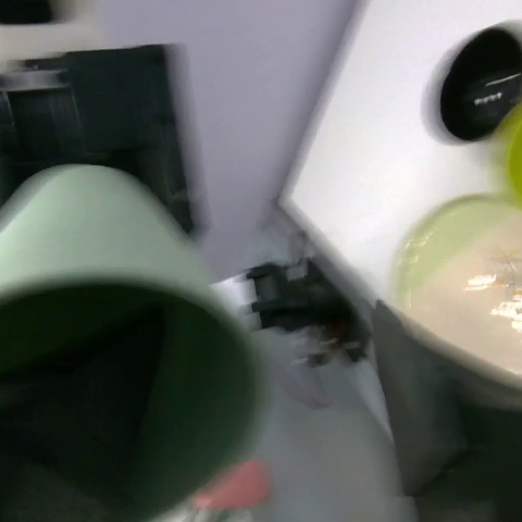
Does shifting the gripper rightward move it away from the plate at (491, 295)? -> no
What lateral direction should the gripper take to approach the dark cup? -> right
